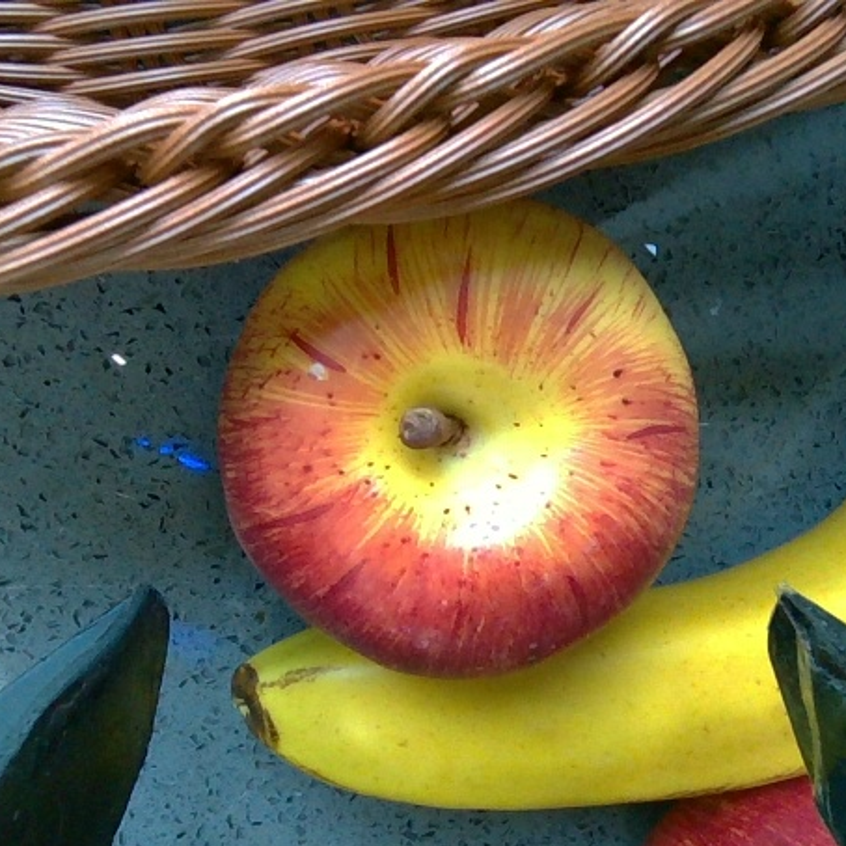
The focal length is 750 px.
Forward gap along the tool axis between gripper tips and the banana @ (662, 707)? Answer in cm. 1.7 centimeters more.
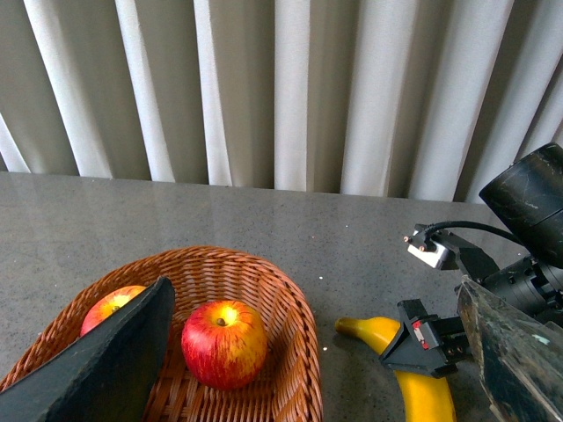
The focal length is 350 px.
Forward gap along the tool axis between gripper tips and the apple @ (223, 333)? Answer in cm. 12.2 centimeters more.
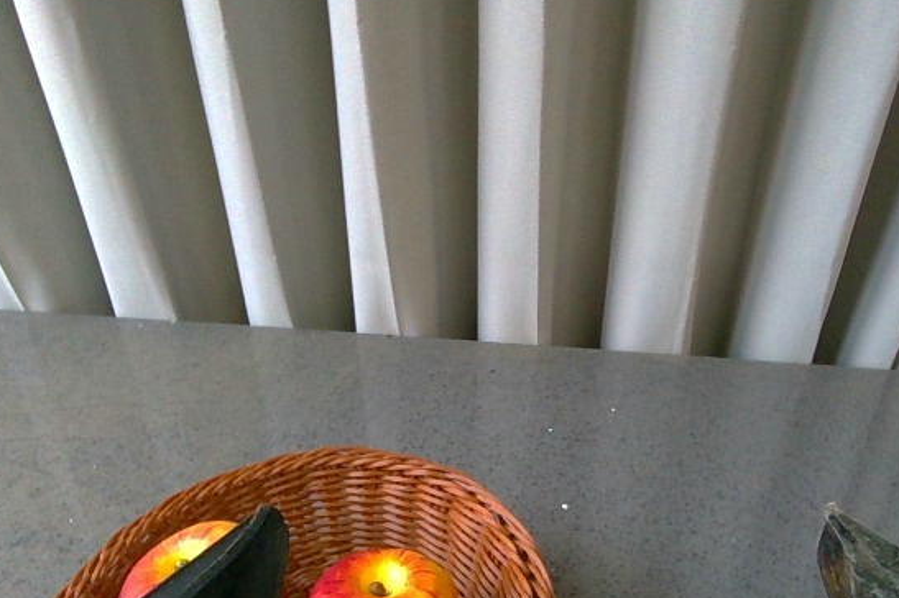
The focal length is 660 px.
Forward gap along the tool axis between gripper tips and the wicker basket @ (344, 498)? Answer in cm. 24.1 centimeters more.
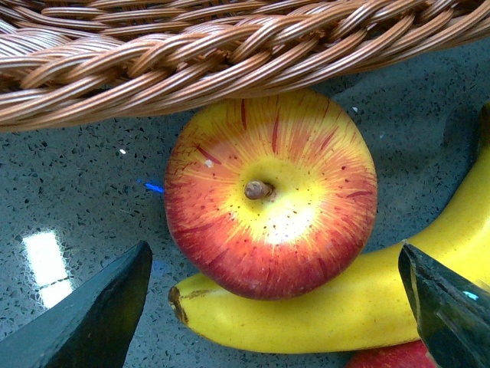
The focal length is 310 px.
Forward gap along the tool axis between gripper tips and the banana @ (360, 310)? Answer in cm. 0.7 centimeters more.
